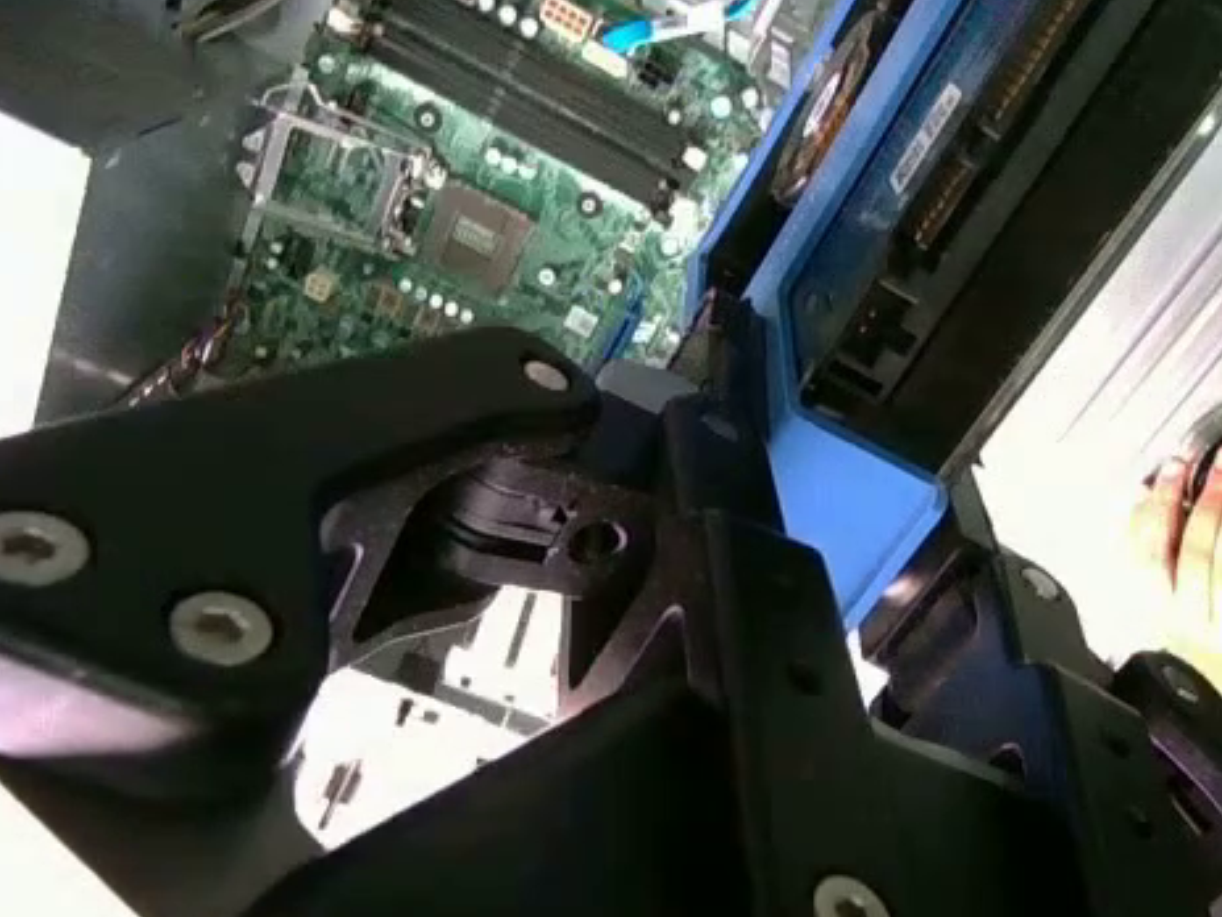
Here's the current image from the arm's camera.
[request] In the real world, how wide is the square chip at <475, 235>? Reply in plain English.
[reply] I'd put it at 0.040 m.
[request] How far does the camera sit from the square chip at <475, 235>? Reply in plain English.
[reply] Depth: 0.458 m.
